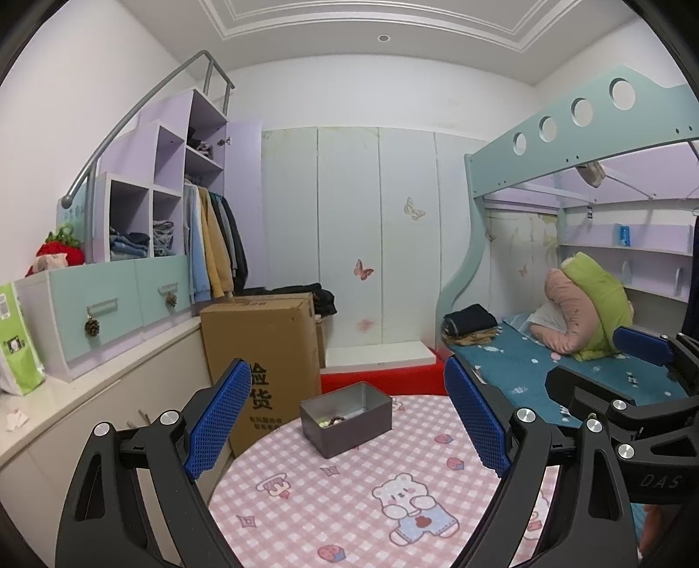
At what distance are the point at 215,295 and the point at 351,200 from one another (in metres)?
1.01

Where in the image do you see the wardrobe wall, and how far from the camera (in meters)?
(371, 219), 1.669 meters

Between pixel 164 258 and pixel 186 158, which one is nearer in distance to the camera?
pixel 164 258

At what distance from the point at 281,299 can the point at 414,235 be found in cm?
99.3

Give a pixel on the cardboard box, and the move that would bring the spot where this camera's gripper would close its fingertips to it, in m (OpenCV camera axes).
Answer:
(267, 350), offset (-0.305, 0.196, 0.882)

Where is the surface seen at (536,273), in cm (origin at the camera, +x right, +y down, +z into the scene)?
(151.4, -13.9, 174.5)

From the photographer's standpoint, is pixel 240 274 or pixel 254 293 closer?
pixel 240 274

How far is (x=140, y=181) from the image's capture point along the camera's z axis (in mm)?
738

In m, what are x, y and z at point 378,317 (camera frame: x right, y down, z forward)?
(0.217, 0.174, 1.767)

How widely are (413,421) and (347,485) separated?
0.20 metres

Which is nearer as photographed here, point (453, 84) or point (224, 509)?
point (224, 509)

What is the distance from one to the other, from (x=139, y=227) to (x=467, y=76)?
8.057ft

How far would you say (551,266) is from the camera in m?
1.74

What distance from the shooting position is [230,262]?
1.37m

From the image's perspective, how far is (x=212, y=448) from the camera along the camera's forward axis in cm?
7.3

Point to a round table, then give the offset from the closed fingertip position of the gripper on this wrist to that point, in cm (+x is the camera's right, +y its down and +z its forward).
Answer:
[350,503], offset (0.7, 25.4, 15.5)

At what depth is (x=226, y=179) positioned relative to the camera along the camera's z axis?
1.50m

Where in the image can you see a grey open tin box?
[345, 417]

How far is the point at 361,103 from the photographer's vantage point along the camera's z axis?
5.068ft

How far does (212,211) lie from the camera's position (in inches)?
46.82

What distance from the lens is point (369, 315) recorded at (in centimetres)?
176.2
